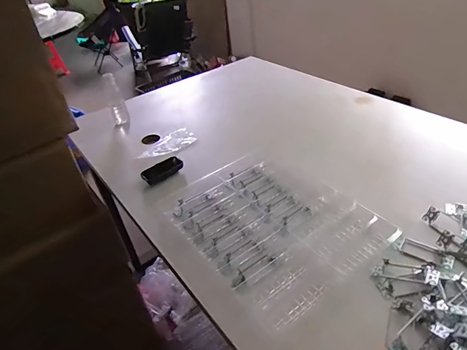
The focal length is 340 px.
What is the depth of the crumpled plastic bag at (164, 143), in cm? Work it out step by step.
Endpoints: (138, 157), (193, 134)
True size: about 18.7 cm
Size in pixels = sqrt((193 - 138)^2 + (157 - 134)^2) = 60 px
Distance from the camera = focal length * true size / size in pixels = 340 * 18.7 / 60 = 106.0 cm
